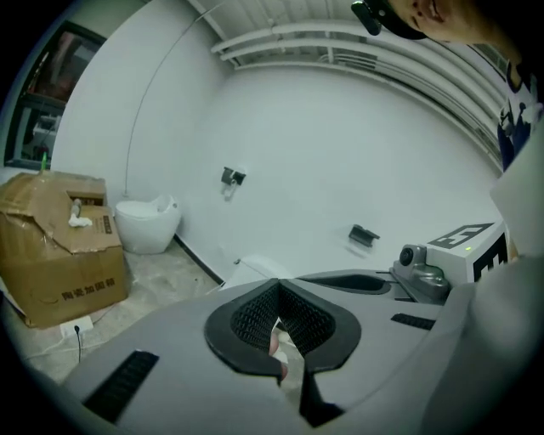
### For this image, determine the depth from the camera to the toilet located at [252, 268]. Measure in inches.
Approximately 28.3 inches.

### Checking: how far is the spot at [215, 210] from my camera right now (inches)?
Approximately 47.3 inches.

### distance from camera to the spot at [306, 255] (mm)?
Roughly 901 millimetres.

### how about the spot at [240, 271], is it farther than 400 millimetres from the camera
yes

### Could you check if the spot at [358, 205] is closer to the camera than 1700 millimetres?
yes

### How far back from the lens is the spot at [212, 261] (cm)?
Roughly 120.4 centimetres from the viewpoint.

